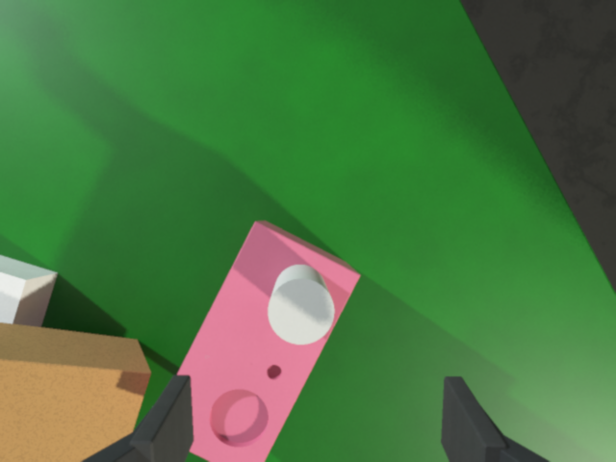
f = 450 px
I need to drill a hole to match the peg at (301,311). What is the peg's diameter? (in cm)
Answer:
2.4
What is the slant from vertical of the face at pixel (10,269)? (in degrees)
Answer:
1
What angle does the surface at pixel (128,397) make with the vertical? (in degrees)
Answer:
61
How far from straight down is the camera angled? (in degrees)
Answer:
2
